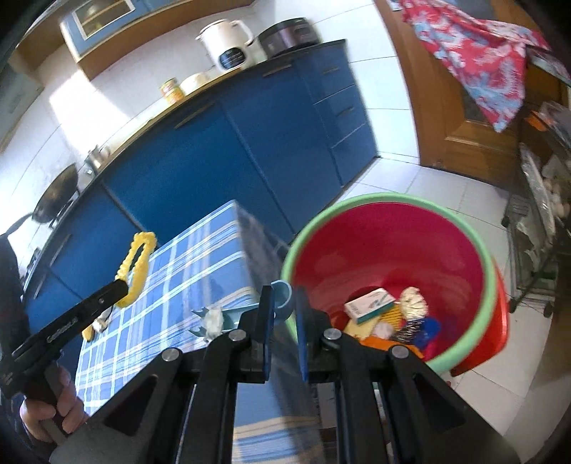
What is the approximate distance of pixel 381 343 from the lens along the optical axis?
29.5 centimetres

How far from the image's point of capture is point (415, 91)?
0.720m

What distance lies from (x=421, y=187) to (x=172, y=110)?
3.745 ft

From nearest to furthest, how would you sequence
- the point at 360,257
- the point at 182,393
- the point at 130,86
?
the point at 182,393 < the point at 360,257 < the point at 130,86

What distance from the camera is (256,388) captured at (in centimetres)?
15.9

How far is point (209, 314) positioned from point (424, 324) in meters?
0.362

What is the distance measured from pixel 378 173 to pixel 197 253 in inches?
44.84

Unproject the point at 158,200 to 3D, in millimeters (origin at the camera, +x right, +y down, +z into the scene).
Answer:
(-413, -116, 628)

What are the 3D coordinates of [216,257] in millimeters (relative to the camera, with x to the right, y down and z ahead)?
(-102, 32, 317)

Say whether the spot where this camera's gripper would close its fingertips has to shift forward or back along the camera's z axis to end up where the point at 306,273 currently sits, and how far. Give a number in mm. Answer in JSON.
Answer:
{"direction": "forward", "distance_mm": 158}

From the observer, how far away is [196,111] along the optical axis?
594 millimetres

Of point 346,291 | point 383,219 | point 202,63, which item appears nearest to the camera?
point 383,219

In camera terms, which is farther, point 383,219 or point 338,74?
point 338,74

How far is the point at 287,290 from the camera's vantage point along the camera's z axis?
123 mm

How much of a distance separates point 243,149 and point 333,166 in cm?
50.1

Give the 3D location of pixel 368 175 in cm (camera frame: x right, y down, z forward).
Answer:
(50.0, -36.1, 119.1)

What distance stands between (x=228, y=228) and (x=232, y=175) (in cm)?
46.2

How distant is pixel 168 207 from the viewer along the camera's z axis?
65.8cm

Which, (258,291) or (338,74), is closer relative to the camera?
(258,291)

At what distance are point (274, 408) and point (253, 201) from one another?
77.2cm

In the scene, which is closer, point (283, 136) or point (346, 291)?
point (346, 291)

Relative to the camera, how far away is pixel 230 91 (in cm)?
63.1

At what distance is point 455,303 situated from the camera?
9.54 inches

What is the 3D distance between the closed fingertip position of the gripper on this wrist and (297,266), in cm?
14.1

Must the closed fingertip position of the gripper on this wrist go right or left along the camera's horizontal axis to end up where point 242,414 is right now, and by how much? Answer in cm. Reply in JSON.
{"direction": "left", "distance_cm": 3.7}

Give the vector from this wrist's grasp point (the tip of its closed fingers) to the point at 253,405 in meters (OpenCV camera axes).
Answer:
(-0.028, 0.110, 0.018)

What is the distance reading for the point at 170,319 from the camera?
0.877 feet
